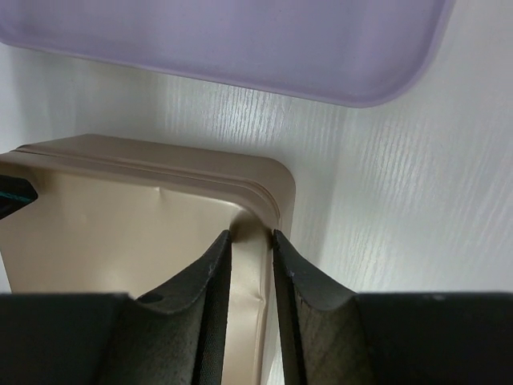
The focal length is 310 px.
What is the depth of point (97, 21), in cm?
21.1
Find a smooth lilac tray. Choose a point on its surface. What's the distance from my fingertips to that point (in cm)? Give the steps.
Where the fingertips would meet: at (250, 237), depth ≈ 14.9 cm
Smooth lilac tray: at (348, 52), depth ≈ 17.6 cm
Forward = object depth − fingertip depth = 17.6 − 14.9 = 2.7 cm
Right of the fingertips ≈ 5.5 cm
Down from the fingertips ≈ -10.1 cm
Distance = √(forward² + right² + down²) = √(2.7² + 5.5² + (-10.1)²) = 11.8 cm
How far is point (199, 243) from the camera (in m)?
0.161
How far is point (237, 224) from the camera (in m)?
0.151
